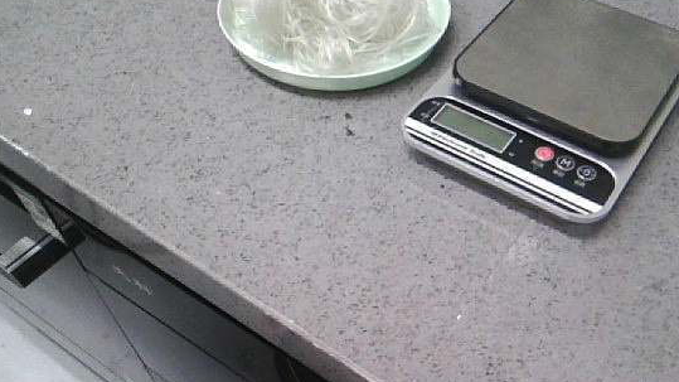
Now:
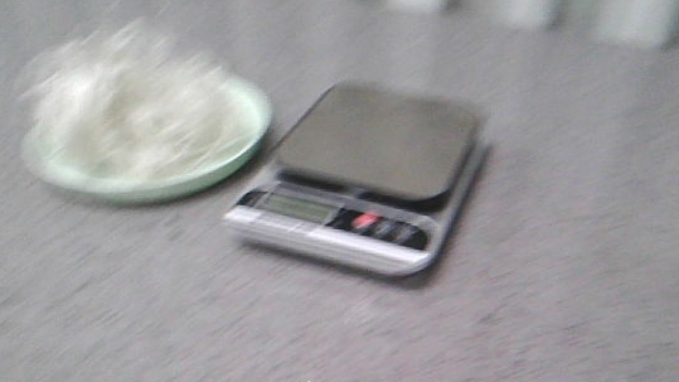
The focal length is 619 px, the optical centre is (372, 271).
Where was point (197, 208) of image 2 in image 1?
[374, 105]
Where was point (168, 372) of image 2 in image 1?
[337, 274]
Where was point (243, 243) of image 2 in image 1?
[416, 152]
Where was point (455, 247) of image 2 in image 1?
[635, 197]
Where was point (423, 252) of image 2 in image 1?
[605, 202]
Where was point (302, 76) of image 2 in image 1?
out of view
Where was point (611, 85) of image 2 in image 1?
out of view
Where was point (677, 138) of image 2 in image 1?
out of view
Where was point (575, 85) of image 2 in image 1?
out of view
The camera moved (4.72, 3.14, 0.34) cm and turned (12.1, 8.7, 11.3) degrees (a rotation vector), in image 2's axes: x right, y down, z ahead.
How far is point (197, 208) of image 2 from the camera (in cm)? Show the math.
Same point in image 1: (374, 105)
Lens distortion: small
Corrected for the turn = (374, 105) rotated by (-12.1, -8.7, -11.3) degrees = (262, 250)
Parallax in x = 262 - 197 = 65 px
Pixels from centre = 262 - 372 = -110 px
Depth = (focal length · move right - pixels from centre · move ahead) / parallax = (619 · 4.72 - (-110) · 0.34) / 65 = (2921.68 - (-37.4)) / 65 = 2959.08 / 65 = 45.5 cm
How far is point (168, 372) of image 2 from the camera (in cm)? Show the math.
Same point in image 1: (337, 274)
Lens distortion: small
Corrected for the turn = (337, 274) rotated by (-12.1, -8.7, -11.3) degrees = (254, 424)
Parallax in x = 254 - 168 = 86 px
Pixels from centre = 254 - 372 = -118 px
Depth = (focal length · move right - pixels from centre · move ahead) / parallax = (619 · 4.72 - (-118) · 0.34) / 86 = (2921.68 - (-40.12)) / 86 = 2961.8 / 86 = 34.4 cm
